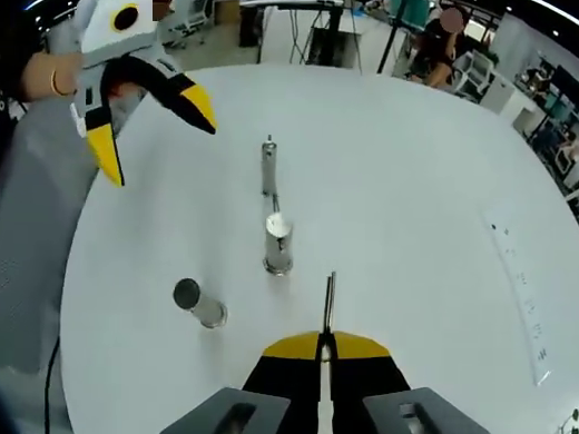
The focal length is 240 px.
distance camera to pixel 365,217	246 mm.
depth reading for pixel 182,240	216 mm.
camera-to-pixel 501,108 distance	1819 mm.
farther one between pixel 214,74 and pixel 511,262	Pixel 214,74.
Euclidean pixel 365,217–pixel 214,74	451 mm.
pixel 419,228 observed depth	243 mm.
depth to pixel 388,159	305 mm.
